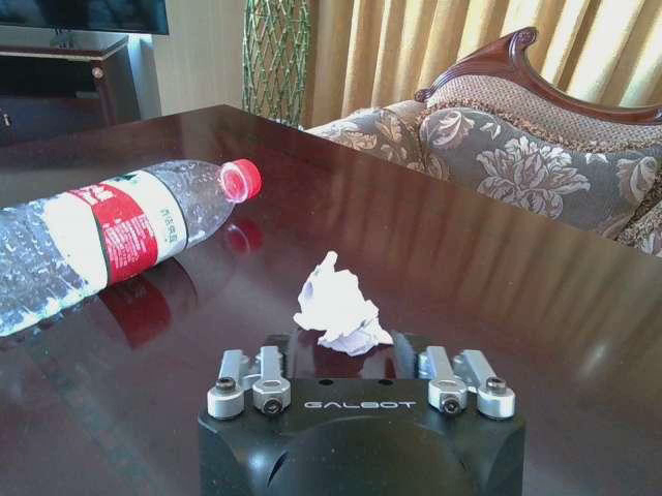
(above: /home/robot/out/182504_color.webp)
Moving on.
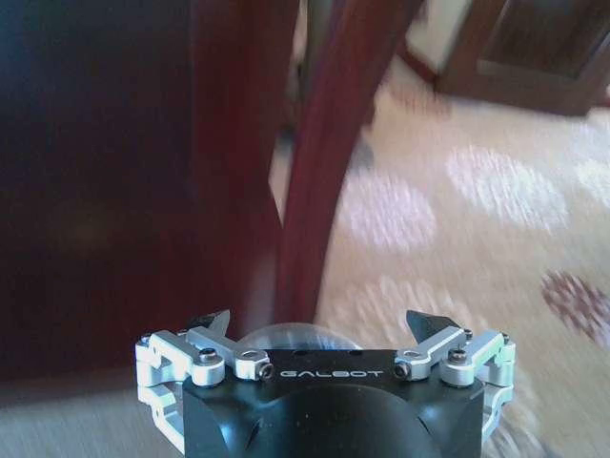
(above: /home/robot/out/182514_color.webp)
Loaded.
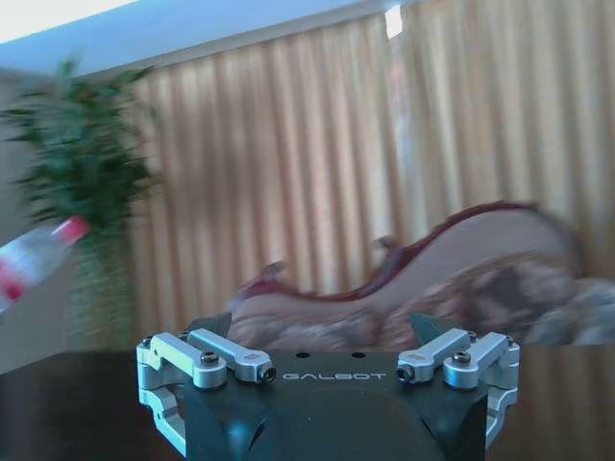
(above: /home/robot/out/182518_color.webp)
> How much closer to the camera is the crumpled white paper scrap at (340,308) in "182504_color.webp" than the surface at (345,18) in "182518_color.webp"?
82.7 in
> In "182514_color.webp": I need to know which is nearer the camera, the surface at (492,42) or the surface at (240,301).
The surface at (240,301)
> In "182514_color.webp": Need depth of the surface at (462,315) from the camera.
Roughly 32.5 in
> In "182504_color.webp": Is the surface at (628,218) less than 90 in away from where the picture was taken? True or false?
True
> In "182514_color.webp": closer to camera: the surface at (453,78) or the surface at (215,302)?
The surface at (215,302)
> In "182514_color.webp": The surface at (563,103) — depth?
Roughly 70.6 in
